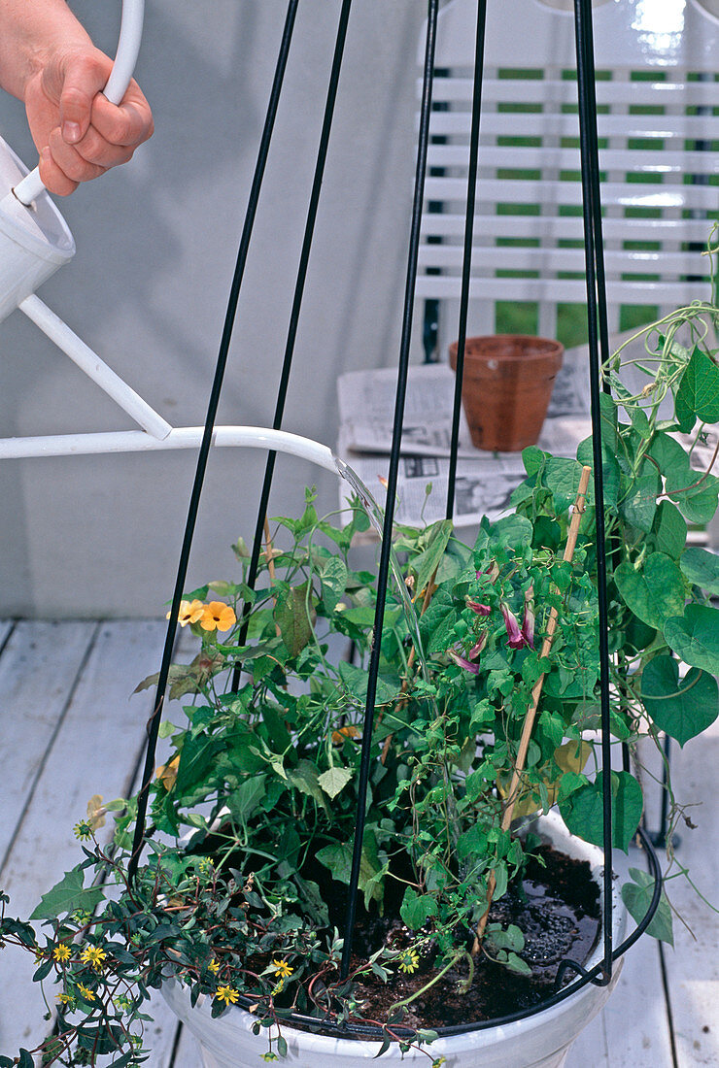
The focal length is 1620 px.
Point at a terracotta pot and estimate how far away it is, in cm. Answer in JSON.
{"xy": [507, 387], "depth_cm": 174.6}
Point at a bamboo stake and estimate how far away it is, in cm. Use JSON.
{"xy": [536, 702], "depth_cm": 107.0}
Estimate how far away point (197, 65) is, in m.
1.998
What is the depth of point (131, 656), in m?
2.203
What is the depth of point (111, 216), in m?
2.062
